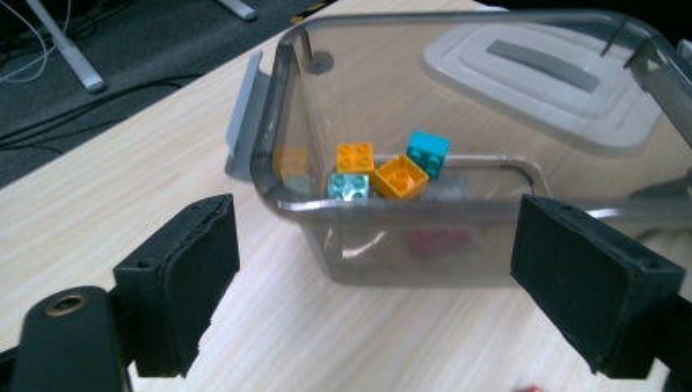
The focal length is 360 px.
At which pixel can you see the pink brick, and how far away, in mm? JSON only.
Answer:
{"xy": [441, 239], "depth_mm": 185}

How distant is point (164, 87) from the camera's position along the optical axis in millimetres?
1436

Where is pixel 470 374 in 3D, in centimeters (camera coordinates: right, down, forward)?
(8.1, 11.6, 22.8)

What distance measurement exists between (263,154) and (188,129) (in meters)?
0.241

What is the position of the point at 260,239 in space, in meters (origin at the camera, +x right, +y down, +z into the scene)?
(-0.070, 0.035, 0.292)

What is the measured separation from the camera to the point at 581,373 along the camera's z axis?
0.226 metres

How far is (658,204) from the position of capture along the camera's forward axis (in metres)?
0.145

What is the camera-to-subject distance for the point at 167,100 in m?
0.402

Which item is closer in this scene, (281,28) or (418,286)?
(418,286)

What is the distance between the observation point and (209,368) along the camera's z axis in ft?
0.774

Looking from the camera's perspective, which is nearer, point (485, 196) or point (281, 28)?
point (485, 196)

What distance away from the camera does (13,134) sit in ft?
4.266

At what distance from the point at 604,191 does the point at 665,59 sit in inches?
4.15

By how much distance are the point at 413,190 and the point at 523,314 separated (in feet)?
0.394

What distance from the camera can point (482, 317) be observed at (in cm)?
24.9

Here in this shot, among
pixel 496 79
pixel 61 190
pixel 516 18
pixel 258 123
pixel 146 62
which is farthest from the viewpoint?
pixel 146 62

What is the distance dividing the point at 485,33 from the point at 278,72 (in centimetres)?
14.5

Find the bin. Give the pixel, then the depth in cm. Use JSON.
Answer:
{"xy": [490, 123], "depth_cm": 31.2}

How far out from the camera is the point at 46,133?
1.302 m
